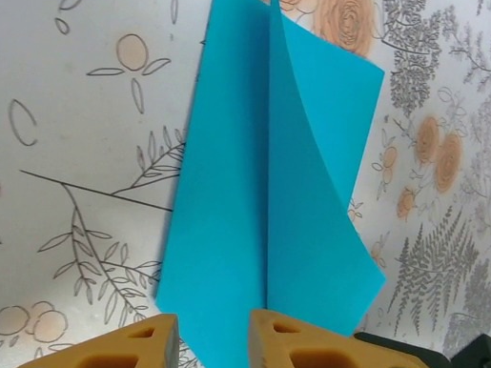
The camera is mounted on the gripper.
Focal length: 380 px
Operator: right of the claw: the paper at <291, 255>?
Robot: Yes
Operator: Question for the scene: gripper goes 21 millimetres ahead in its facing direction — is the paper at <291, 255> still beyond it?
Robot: Yes
